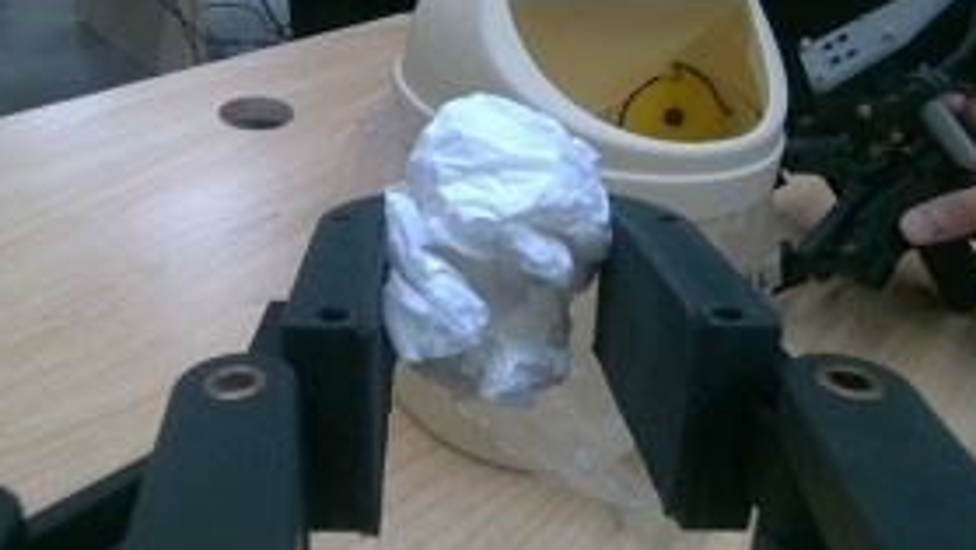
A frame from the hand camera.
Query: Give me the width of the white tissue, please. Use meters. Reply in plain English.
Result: Measured across, the white tissue comes to 0.028 m.
